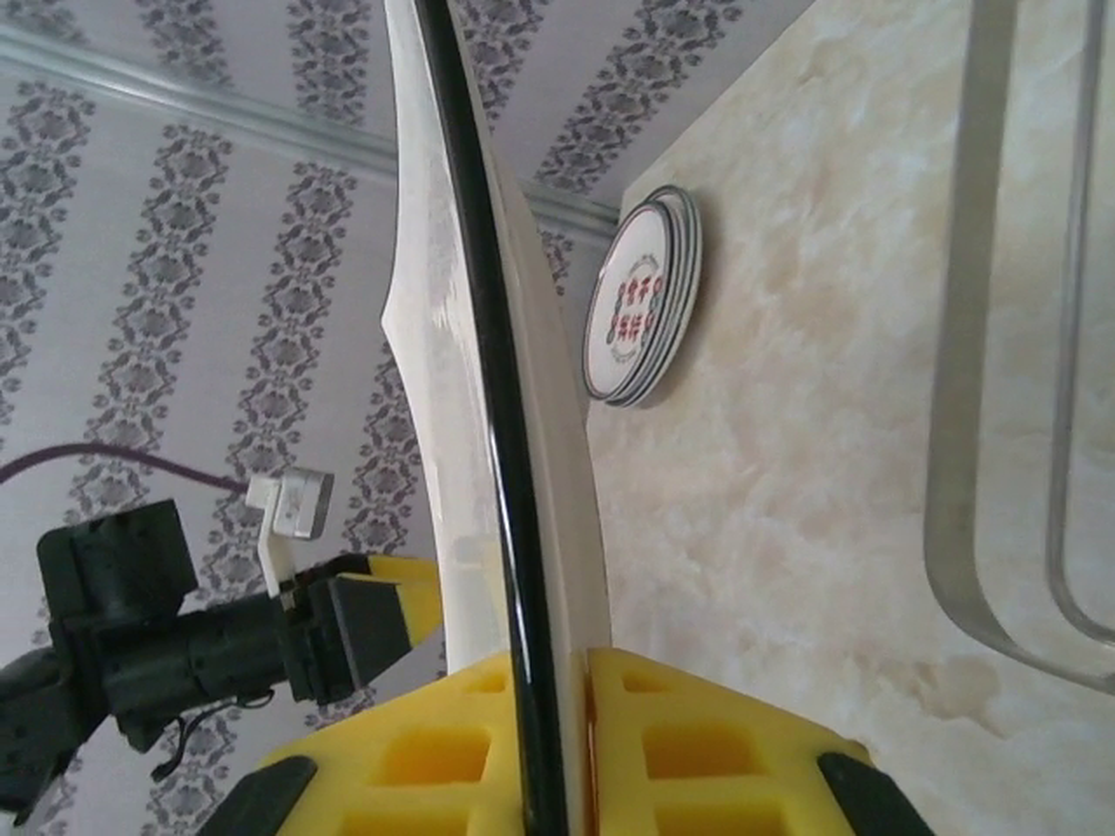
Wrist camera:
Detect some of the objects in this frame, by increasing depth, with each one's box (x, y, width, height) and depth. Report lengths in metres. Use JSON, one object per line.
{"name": "clear plastic tray", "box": [925, 0, 190, 693], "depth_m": 0.259}
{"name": "white plate", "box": [613, 186, 89, 222], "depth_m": 0.573}
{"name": "white plate", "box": [584, 204, 90, 195], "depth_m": 0.639}

